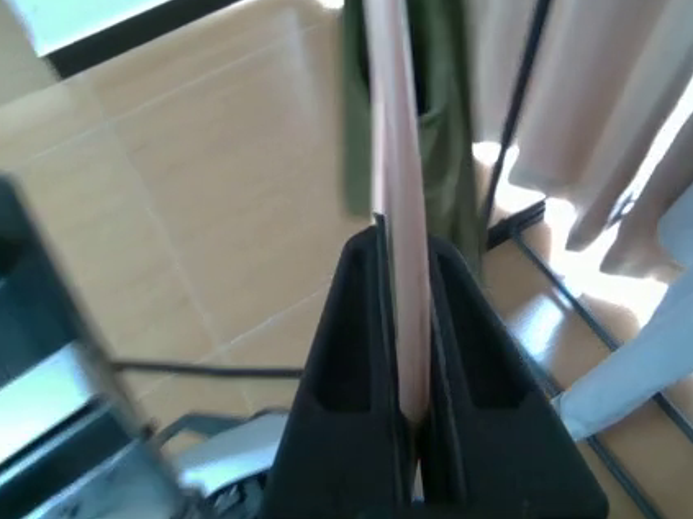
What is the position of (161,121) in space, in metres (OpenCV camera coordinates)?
(-0.506, -0.376, 1.477)

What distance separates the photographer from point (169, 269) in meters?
1.264

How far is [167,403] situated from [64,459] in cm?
79.9

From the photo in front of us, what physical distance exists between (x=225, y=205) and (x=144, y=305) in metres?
0.302

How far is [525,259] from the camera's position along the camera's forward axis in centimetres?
115.2

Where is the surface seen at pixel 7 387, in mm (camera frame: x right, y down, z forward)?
(-235, 89, 372)

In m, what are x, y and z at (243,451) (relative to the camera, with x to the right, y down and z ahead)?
(-0.152, 0.282, 0.785)

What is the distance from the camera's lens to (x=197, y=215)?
1.322 meters

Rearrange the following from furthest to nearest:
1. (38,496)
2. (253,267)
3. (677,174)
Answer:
(253,267) > (677,174) > (38,496)

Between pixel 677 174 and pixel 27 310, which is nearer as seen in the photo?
pixel 27 310

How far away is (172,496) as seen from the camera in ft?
1.146

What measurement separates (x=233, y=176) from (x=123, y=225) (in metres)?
0.297

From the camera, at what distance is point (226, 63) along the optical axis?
153.3 cm

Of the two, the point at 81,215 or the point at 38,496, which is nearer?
the point at 38,496

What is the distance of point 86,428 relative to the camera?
1.175 feet

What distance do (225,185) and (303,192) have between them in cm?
20.5

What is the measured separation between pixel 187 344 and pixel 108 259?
0.321 m

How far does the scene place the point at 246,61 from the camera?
1524 mm

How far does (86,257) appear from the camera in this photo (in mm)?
1315

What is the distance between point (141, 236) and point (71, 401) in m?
1.017

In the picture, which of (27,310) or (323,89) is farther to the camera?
(323,89)

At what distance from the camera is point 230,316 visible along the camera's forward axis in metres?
1.185

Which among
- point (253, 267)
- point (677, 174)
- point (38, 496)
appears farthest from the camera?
point (253, 267)
